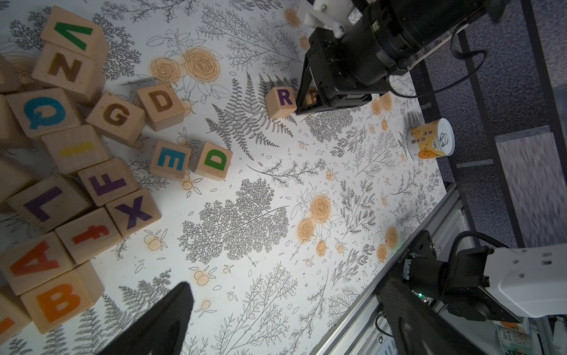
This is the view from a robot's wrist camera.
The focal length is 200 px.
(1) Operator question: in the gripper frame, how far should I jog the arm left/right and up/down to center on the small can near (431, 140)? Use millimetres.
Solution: right 299 millimetres, down 34 millimetres
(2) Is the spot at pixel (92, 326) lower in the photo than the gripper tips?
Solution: yes
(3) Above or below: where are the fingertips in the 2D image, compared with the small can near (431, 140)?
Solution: below
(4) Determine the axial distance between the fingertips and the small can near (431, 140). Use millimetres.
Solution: 334 millimetres
